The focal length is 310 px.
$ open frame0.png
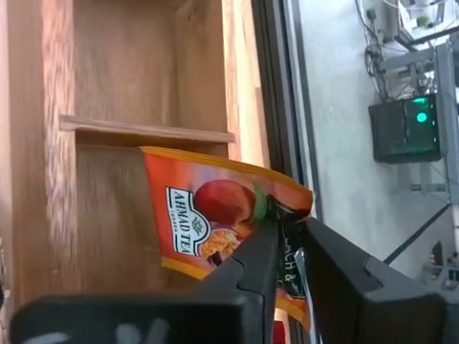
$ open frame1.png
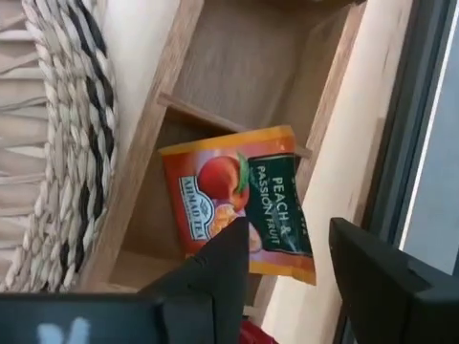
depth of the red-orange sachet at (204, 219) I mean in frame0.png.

10.8 centimetres

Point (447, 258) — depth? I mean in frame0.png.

329.0 centimetres

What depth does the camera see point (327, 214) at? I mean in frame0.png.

182.8 centimetres

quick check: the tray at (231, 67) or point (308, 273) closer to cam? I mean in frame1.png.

point (308, 273)

